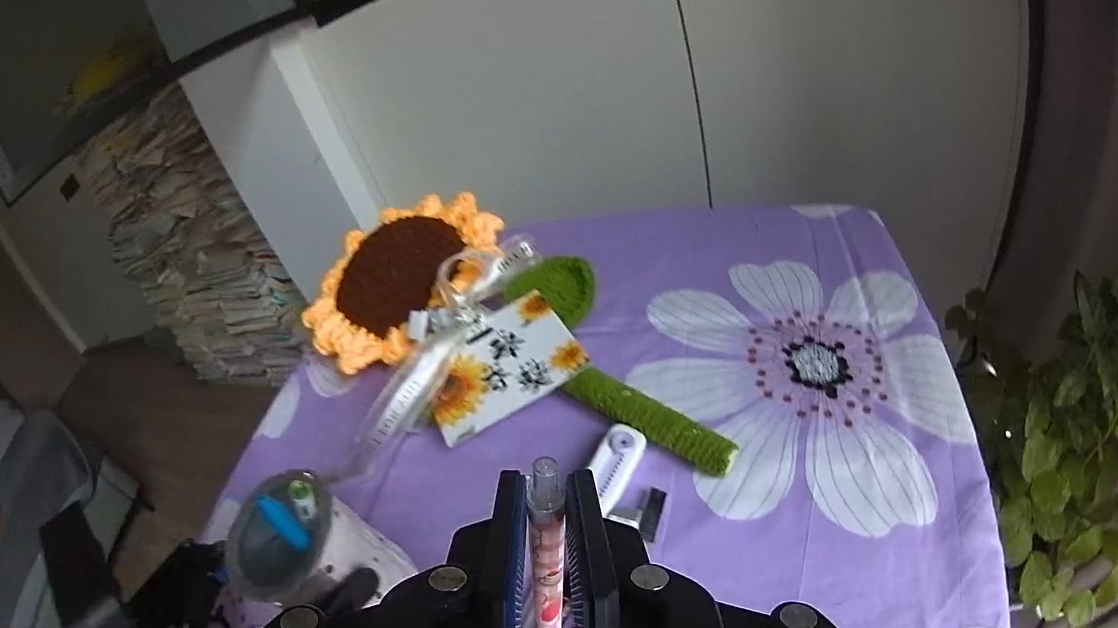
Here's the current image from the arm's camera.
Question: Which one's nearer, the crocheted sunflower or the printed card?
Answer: printed card

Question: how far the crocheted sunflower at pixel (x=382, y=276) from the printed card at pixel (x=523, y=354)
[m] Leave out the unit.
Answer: 0.147

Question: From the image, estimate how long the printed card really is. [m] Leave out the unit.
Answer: 0.106

